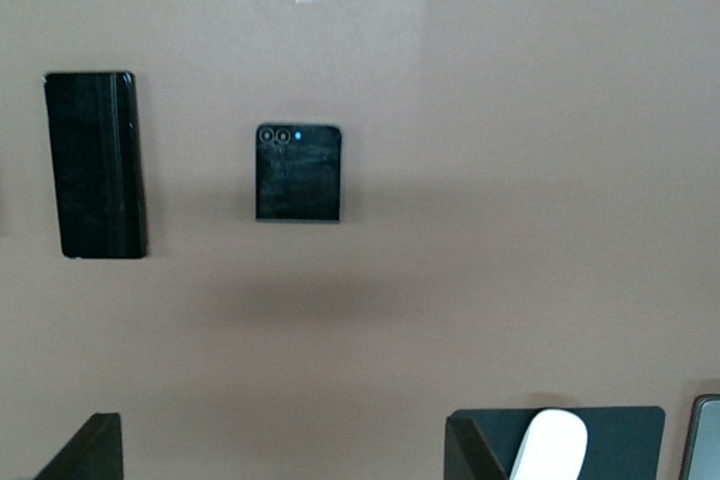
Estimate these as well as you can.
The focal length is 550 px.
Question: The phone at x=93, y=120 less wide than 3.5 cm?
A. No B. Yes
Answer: A.

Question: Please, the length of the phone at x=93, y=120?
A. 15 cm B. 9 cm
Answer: A.

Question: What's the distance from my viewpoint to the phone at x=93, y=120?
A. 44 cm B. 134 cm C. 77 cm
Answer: A.

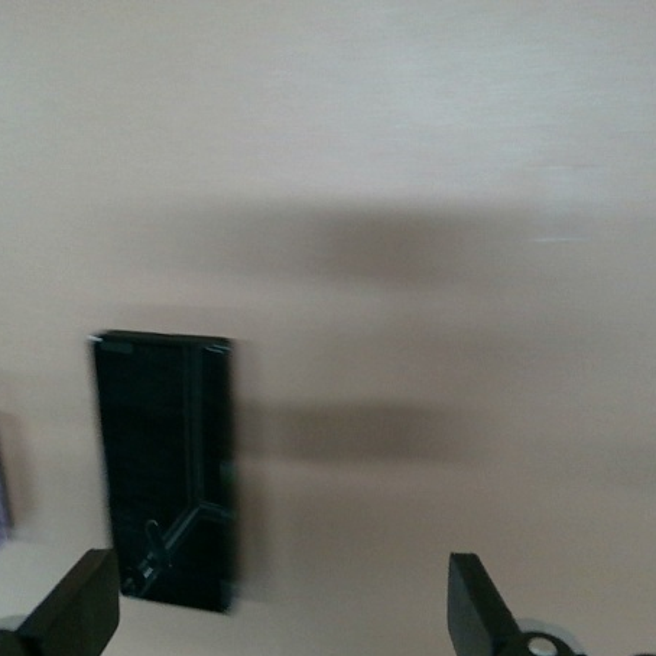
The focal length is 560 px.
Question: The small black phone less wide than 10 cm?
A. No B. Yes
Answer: B.

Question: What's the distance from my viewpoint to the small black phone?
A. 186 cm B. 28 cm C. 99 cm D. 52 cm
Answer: B.

